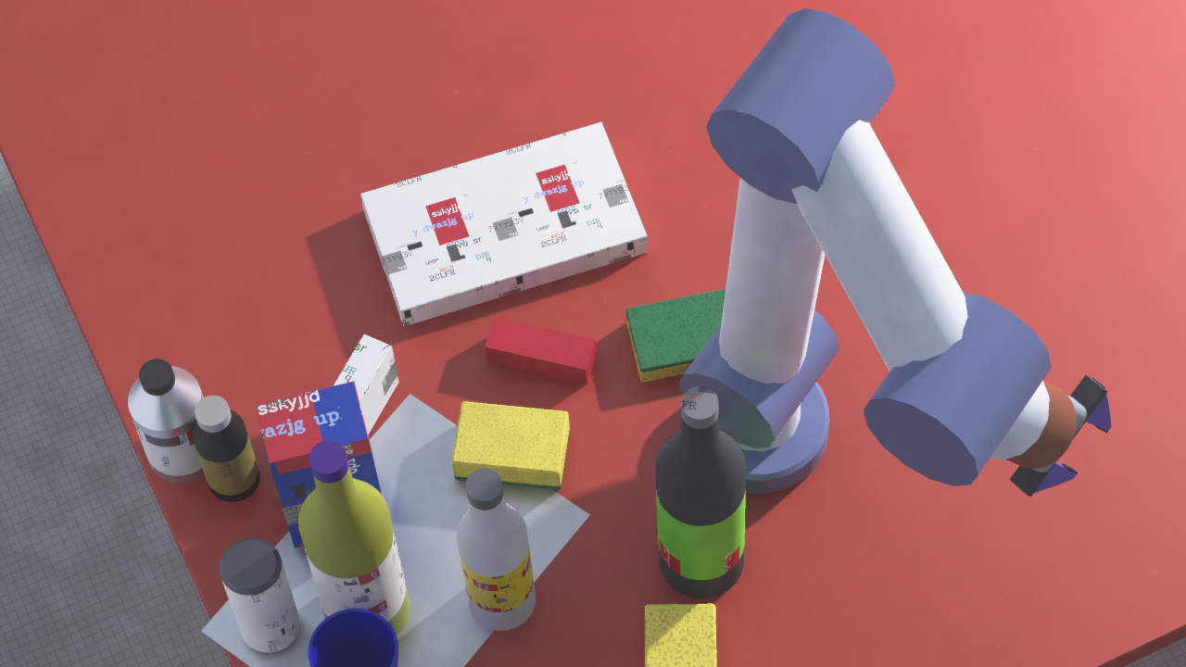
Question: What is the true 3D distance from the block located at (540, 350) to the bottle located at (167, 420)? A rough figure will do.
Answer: 1 foot

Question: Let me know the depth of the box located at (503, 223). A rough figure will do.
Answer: 9 feet

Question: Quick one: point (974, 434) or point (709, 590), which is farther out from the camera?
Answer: Point (709, 590)

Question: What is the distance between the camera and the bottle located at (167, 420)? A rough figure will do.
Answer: 8 feet

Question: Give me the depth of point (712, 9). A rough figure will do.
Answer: 9 feet

